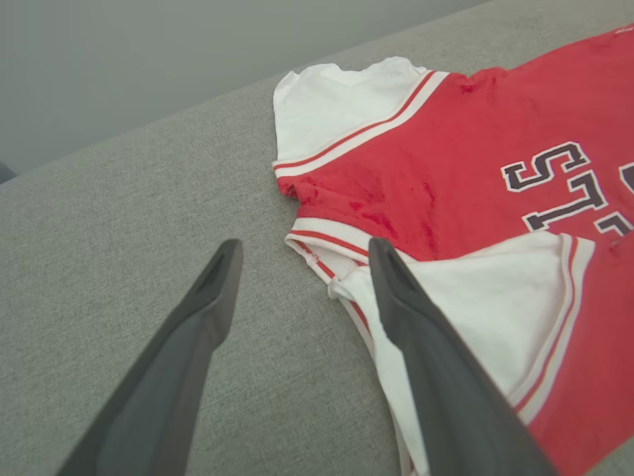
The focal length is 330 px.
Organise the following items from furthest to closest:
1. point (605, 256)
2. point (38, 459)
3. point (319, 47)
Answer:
1. point (319, 47)
2. point (605, 256)
3. point (38, 459)

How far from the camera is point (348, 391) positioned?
0.171 metres

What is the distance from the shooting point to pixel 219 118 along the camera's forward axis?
283mm

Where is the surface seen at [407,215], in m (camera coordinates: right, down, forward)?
(0.057, -0.014, 0.209)

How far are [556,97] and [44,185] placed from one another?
43.4 centimetres

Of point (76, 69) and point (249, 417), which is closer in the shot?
point (249, 417)

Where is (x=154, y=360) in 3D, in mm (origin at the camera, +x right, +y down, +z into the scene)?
(-33, 25, 64)

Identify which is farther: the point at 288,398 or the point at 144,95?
the point at 144,95

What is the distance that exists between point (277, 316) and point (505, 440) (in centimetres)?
14.5

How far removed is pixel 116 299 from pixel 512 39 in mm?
421

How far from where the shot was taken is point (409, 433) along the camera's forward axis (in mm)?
153

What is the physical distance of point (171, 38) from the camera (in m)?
0.415

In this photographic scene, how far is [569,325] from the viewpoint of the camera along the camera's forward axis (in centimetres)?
17.0

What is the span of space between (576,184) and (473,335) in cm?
14.2

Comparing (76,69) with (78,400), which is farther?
(76,69)

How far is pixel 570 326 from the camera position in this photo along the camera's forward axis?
0.170 meters

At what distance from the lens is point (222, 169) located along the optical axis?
0.244 meters

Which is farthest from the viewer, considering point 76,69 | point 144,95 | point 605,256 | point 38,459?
point 144,95

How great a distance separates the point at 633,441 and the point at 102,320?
0.294 m

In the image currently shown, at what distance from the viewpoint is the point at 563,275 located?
0.176 meters

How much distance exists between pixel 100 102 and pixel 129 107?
4.1 cm

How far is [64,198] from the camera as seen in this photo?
242 mm

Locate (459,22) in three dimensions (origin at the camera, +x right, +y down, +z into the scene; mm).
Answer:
(158, -239, 353)
